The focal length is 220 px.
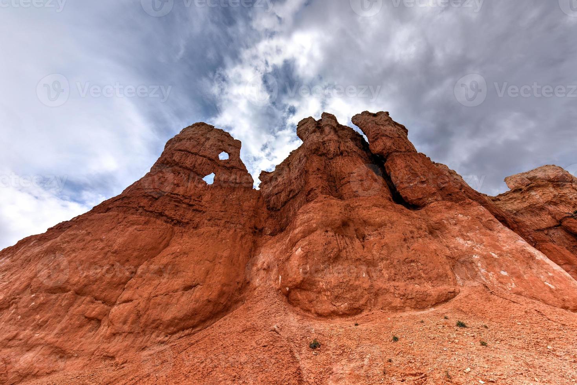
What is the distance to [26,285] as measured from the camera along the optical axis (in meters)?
15.8

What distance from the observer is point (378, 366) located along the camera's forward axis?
9227 millimetres

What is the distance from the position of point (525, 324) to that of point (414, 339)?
5.29 metres

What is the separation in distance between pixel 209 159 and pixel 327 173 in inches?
624

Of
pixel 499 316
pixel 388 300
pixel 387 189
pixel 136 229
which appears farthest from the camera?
pixel 387 189

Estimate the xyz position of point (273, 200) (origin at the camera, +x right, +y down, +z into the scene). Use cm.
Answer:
(-198, 102, 2870)

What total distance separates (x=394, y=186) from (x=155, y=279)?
25767 mm

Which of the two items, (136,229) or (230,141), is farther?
(230,141)

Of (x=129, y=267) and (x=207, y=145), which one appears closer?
(x=129, y=267)

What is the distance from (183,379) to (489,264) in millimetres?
20036

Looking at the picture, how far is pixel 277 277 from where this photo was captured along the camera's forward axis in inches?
687

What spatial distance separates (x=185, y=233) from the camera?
854 inches

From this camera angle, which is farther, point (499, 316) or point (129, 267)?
point (129, 267)

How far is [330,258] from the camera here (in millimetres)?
16234

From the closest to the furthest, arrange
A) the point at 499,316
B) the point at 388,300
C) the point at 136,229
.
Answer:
the point at 499,316 → the point at 388,300 → the point at 136,229

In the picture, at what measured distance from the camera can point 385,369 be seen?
8906 millimetres

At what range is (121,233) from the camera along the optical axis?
64.0 feet

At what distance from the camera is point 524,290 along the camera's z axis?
13211 mm

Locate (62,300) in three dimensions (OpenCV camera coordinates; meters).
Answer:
(-15.99, 7.66, 15.30)

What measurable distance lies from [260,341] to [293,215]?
549 inches

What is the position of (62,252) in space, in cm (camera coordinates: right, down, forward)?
(-1846, 490, 1767)

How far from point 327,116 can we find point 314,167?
11.8m

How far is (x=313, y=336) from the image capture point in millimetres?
12211
